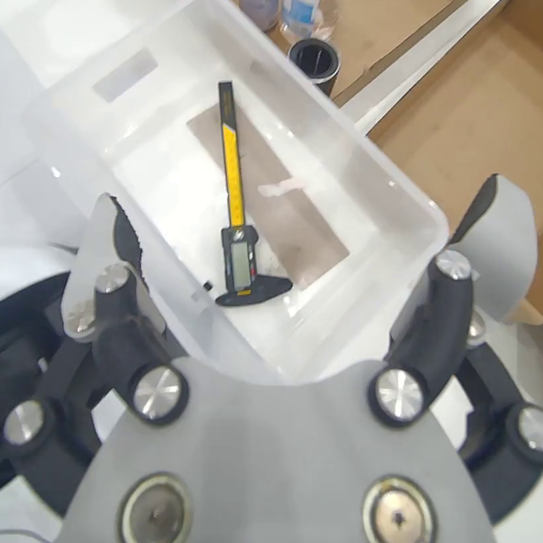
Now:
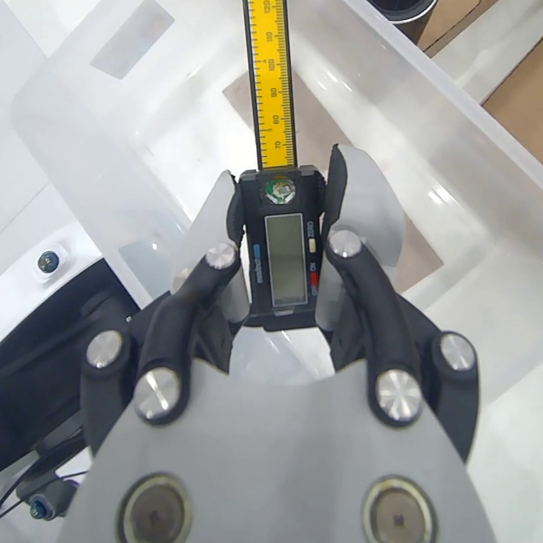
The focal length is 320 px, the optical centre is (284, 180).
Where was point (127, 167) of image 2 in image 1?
[98, 177]
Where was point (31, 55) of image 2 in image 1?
out of view
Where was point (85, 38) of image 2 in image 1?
[93, 69]
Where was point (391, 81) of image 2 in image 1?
[310, 117]
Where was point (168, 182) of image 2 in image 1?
[134, 191]
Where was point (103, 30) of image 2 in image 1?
[108, 65]
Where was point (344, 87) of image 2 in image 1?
[279, 125]
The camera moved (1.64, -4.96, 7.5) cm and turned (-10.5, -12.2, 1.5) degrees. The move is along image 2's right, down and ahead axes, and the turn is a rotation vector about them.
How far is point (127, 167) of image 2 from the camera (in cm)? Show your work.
In image 1: (98, 177)
Lens distortion: small
Without the rotation = (98, 177) rotated by (10.5, 12.2, -1.5) degrees = (177, 124)
Shift in x = 177 - 127 = 50 px
Pixels from centre = 177 - 284 = -107 px
Depth = (focal length * move right - pixels from centre * move ahead) / shift = (320 * 1.64 - (-107) * 7.5) / 50 = (524.8 - (-802.5)) / 50 = 1327.3 / 50 = 26.5 cm
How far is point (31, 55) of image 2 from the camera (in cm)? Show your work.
In image 1: out of view, so can't triangulate
Estimated depth ~ 121.2 cm
